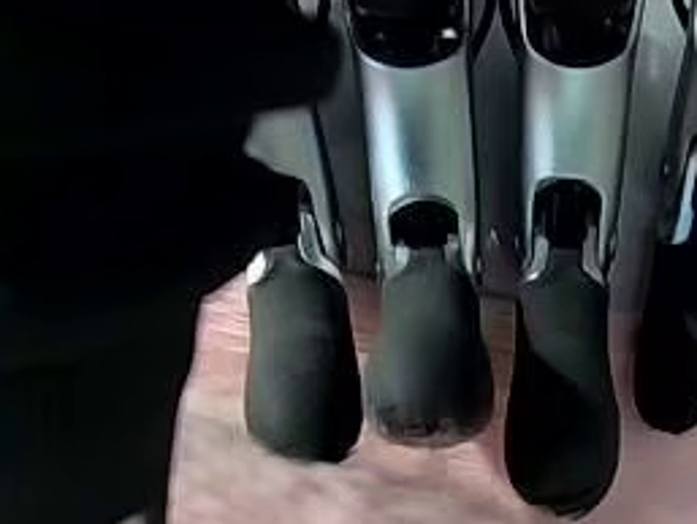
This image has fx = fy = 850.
(1) Which one is less deep in the scene, point x=256, y=294 or point x=595, y=465? Reply in plain English.
Solution: Point x=595, y=465 is closest.
(2) How much distance lies between point x=256, y=294 and point x=416, y=96, point to point in cm? Roughly is fine. Reply in plain English.
Solution: About 4 cm, straight-line.
(3) Is point x=692, y=452 less than 7 cm from the camera? Write 1 for yes and 0 for no.
Solution: 0
(4) I'd like to know which is nearer the camera: point x=142, y=438 or point x=541, y=118. Reply in plain English.
Solution: The closer one is point x=142, y=438.
(5) Depth reading at point x=267, y=395 in cm? Roughly is fine. Reply in plain English.
Solution: It's about 12 cm away.
(6) What depth does the camera see point x=416, y=96 at in cm? Roughly is fine. Reply in plain English.
Solution: That's 11 cm.
